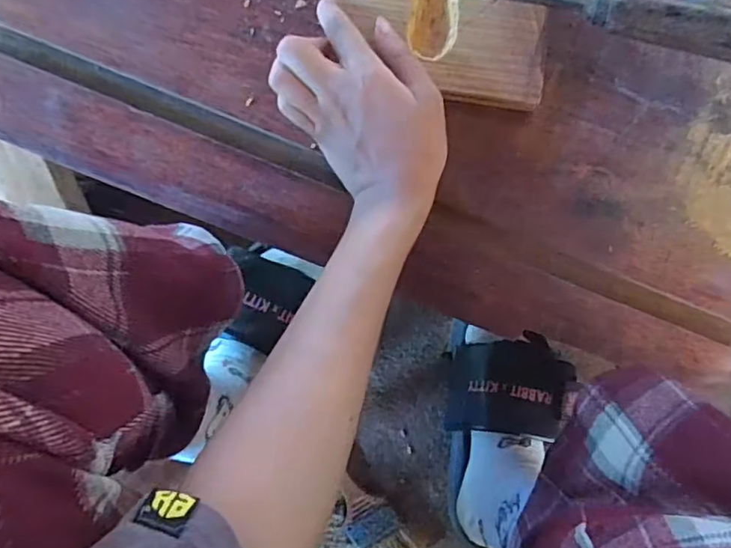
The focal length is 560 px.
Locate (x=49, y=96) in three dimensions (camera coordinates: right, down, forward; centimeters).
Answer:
(-21.3, -12.0, 40.7)

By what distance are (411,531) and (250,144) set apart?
43.2 cm

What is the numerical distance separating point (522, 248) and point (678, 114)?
148mm

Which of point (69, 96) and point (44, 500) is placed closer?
point (44, 500)

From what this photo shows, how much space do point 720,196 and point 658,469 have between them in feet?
0.70

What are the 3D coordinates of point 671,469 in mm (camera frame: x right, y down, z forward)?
(167, 106, 284)

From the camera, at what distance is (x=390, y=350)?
0.58 meters

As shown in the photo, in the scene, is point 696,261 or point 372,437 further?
point 372,437

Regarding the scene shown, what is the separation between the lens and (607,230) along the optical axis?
39.0cm

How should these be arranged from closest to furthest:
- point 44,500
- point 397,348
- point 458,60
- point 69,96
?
point 44,500 < point 458,60 < point 69,96 < point 397,348

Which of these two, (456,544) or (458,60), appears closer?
(458,60)

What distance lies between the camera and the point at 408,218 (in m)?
0.35

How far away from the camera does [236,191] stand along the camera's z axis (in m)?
0.40

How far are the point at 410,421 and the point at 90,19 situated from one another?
0.44 meters

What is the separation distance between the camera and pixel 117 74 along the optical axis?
0.40 meters

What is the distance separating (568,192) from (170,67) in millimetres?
292

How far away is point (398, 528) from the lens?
1.895 feet

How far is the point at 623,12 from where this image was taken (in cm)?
32.9

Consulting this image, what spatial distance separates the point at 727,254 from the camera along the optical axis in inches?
15.09

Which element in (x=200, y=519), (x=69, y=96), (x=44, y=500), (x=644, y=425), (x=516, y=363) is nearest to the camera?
(x=44, y=500)

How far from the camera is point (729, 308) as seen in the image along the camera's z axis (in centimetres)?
38.2

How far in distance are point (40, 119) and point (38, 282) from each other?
0.22 m

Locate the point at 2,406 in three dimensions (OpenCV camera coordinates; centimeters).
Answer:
(-10.7, 4.0, 17.8)
